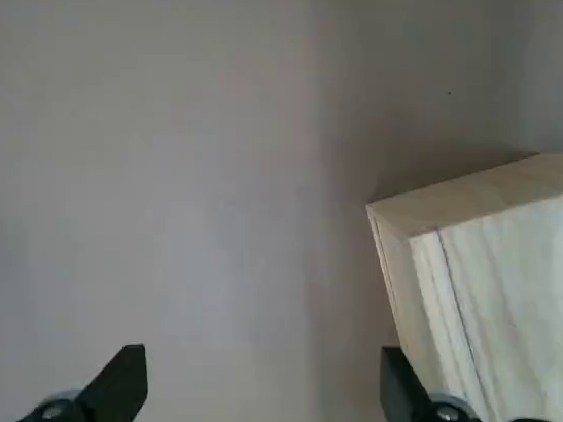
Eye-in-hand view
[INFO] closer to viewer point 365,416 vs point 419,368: Point 419,368.
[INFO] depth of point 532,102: 0.540 m.
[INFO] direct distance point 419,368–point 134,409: 0.455 m.
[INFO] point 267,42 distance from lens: 0.535 m.
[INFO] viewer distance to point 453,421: 0.091 m.
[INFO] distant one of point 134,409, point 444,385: Point 444,385.
